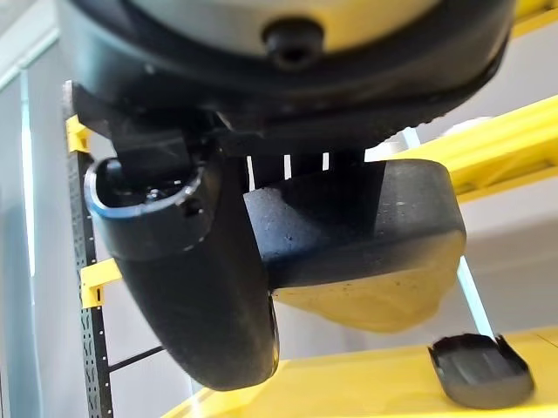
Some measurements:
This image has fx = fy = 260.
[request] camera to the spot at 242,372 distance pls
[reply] approx. 3.3in
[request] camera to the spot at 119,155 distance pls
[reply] approx. 2.1in
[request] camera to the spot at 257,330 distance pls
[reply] approx. 3.1in
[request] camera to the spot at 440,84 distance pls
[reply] approx. 2.0in
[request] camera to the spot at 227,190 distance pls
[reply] approx. 2.5in
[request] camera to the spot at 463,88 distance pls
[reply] approx. 2.1in
